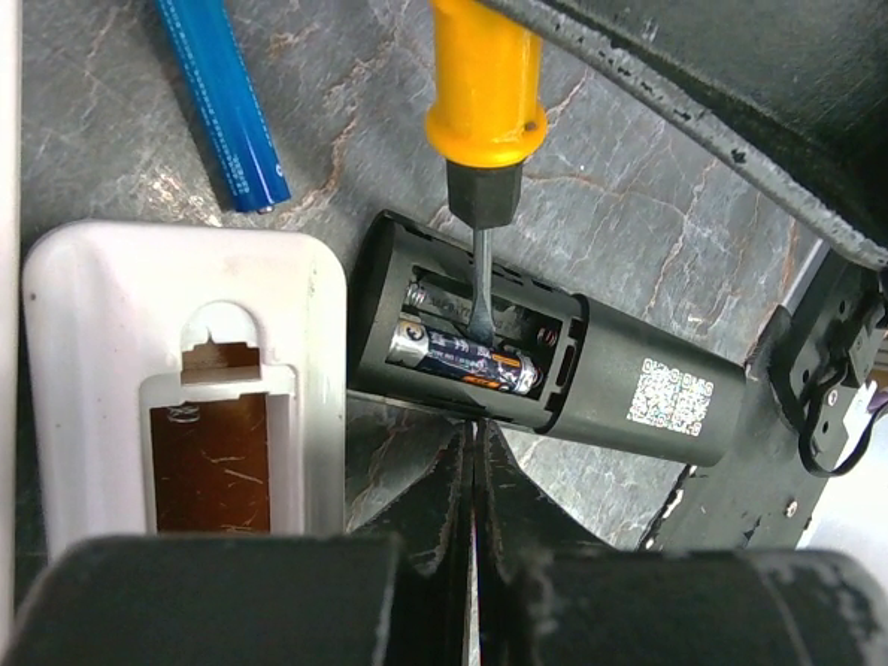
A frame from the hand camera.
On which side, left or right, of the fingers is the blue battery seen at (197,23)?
left
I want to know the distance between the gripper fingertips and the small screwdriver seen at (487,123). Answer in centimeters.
8.4 cm
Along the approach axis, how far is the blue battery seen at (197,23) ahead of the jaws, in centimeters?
2.1 cm
